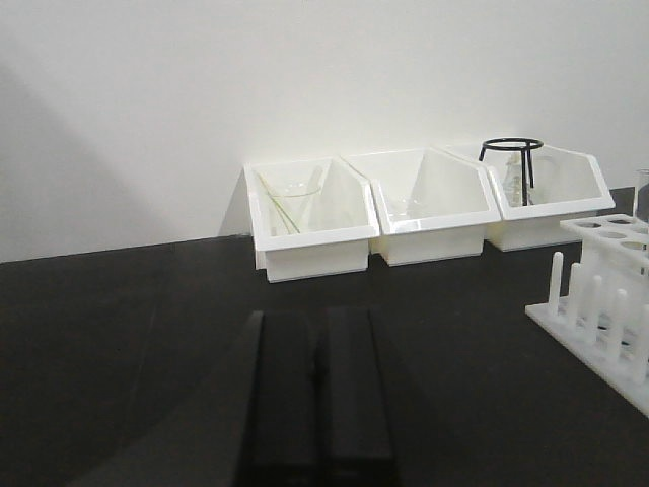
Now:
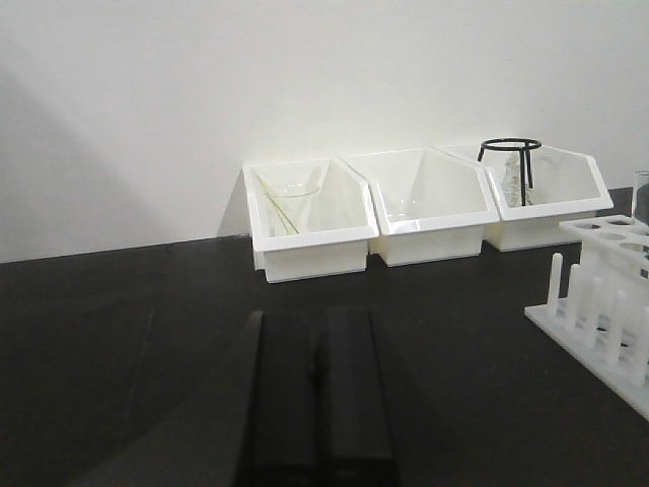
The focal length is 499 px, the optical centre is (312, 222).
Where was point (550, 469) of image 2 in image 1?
[550, 466]
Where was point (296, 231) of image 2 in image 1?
[297, 231]
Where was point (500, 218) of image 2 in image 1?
[501, 218]
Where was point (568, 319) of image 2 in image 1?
[569, 317]
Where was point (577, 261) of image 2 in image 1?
[578, 260]
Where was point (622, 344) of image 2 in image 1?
[622, 342]
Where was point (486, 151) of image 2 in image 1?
[487, 151]
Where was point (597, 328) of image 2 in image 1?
[598, 326]
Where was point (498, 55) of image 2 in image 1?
[499, 55]
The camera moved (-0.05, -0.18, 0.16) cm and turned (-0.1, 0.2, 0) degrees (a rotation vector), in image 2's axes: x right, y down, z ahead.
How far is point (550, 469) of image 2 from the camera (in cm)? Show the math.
Same point in image 1: (550, 466)
Lens distortion: small
With the camera's turn undone = (550, 466) rotated by (0.1, -0.2, 0) degrees = (548, 465)
Parallax in y = 465 - 469 = -4 px, too small to triangulate
Depth ≈ 33.1 cm
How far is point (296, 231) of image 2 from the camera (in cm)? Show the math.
Same point in image 1: (297, 231)
Lens distortion: small
With the camera's turn undone = (297, 231) rotated by (0.1, -0.2, 0) degrees = (295, 230)
Parallax in x = 295 - 296 = -1 px, too small to triangulate
Depth ≈ 68.0 cm
